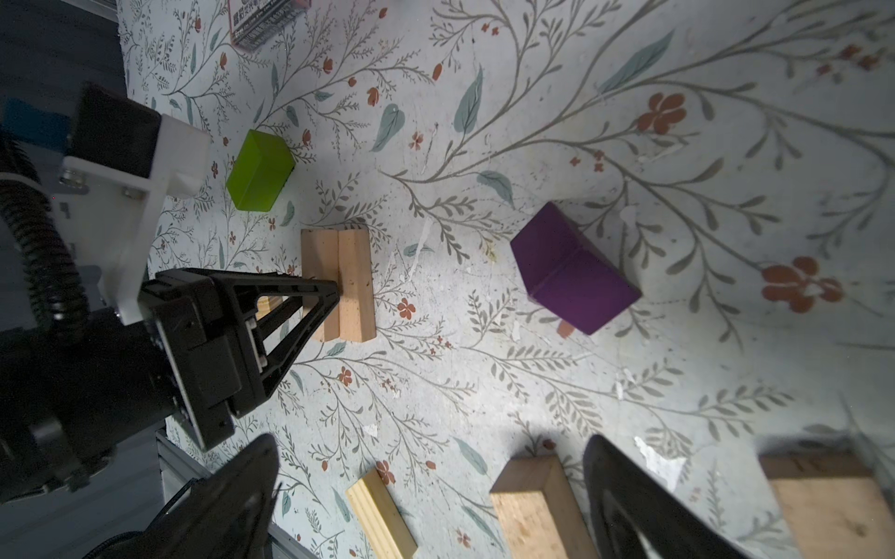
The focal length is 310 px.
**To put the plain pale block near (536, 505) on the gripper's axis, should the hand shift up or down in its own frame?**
down

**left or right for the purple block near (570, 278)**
right

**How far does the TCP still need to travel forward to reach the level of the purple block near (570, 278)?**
5.3 centimeters

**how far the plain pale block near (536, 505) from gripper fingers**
8.6 centimeters

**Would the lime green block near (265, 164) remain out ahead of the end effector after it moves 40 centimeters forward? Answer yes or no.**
no

